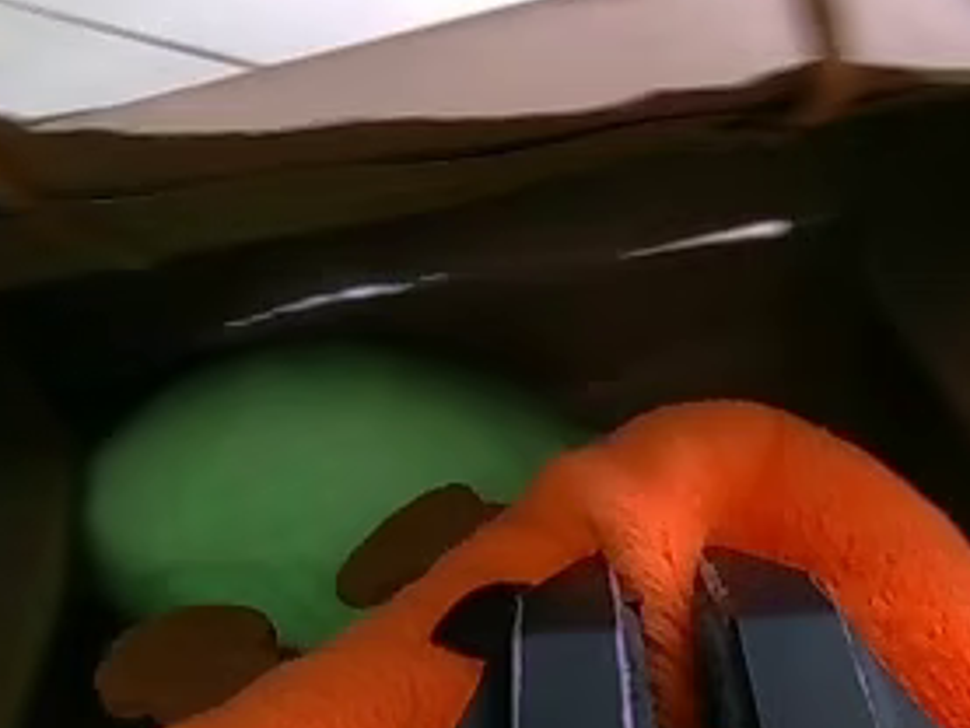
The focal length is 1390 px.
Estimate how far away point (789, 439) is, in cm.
12.3
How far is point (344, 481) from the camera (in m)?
0.179
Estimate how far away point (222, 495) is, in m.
0.179
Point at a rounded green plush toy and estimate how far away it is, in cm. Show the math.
Pixel: (236, 491)
Edge pixels: (123, 608), (444, 364)
Size in pixels = √((444 − 123)² + (608 − 364)²) = 403 px
Actual size ≈ 5.4 cm
Depth = focal length × actual size / size in pixels = 1390 × 5.4 / 403 = 18.6 cm
